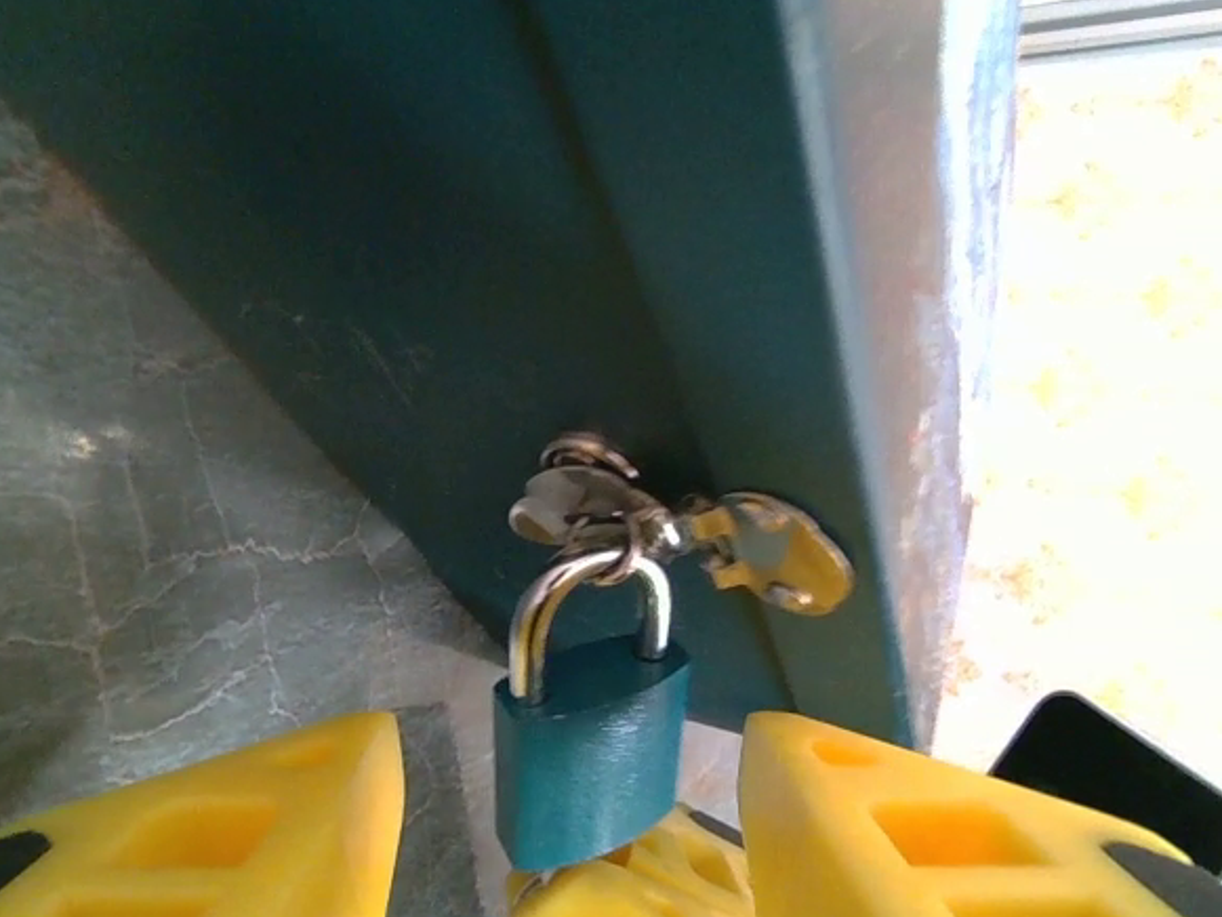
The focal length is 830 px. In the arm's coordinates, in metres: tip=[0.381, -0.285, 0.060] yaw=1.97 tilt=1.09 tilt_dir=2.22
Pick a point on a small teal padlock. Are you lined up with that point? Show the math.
Small teal padlock: at (592, 756)
Where the gripper would land if it went straight down: (546, 744)
Error right in the picture ≈ 0.004 m
Error up in the picture ≈ -0.003 m
Picture right, in the arm's axes = (cos(yaw), sin(yaw)) = (cos(1.97), sin(1.97)) = (-0.389, 0.921)
Picture up, in the arm's axes = (-sin(yaw), cos(yaw)) = (-0.921, -0.389)
Move = error right · picture right + error up · picture up = 0.004 · (-0.389, 0.921) + (-0.003) · (-0.921, -0.389) = (0.001, 0.005) m
Target = tip + move = (0.381, -0.285) + (0.001, 0.005) = (0.382, -0.280) m
Distance to move = √(0.001² + 0.005²) = 0.005 m
Lined up (within 0.02 m)? 0.005 < 0.02, so yes
